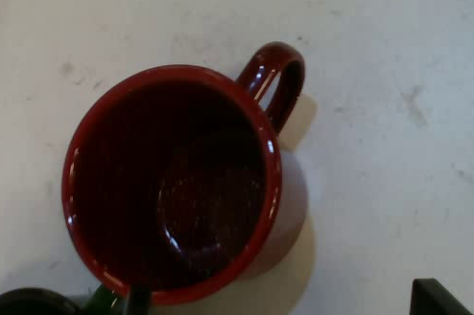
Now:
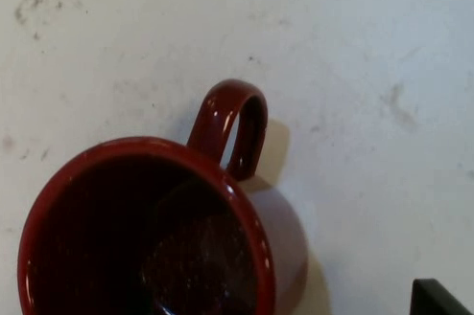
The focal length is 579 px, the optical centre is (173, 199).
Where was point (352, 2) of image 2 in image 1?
[398, 9]
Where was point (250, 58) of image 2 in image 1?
[300, 38]
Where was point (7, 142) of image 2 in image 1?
[66, 67]
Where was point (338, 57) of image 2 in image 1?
[374, 53]
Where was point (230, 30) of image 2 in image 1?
[288, 10]
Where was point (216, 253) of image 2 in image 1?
[227, 199]
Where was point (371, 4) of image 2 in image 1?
[414, 14]
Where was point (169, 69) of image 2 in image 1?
[226, 33]
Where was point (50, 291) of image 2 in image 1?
[86, 183]
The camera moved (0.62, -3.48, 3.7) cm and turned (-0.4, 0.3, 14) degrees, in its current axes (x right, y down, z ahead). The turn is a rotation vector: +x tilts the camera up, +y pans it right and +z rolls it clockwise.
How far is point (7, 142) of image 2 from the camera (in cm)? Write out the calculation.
Same point in image 1: (66, 67)
Lens distortion: small
With the camera's turn undone = (66, 67) rotated by (0.4, -0.3, -14) degrees = (33, 93)
Shift in y = 93 - 142 = -49 px
Pixels from centre = 93 - 199 = -106 px
Depth = (focal length * move down - pixels from centre * move ahead) / shift = (579 * (-3.48) - (-106) * 3.7) / (-49) = (-2014.92 - (-392.2)) / (-49) = -1622.72 / (-49) = 33.1 cm
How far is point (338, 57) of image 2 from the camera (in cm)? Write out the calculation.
Same point in image 1: (374, 53)
Lens distortion: small
With the camera's turn undone = (374, 53) rotated by (0.4, -0.3, -14) degrees = (329, 5)
Shift in y = 5 - 57 = -52 px
Pixels from centre = 5 - 199 = -194 px
Depth = (focal length * move down - pixels from centre * move ahead) / shift = (579 * (-3.48) - (-194) * 3.7) / (-52) = (-2014.92 - (-717.8)) / (-52) = -1297.12 / (-52) = 24.9 cm
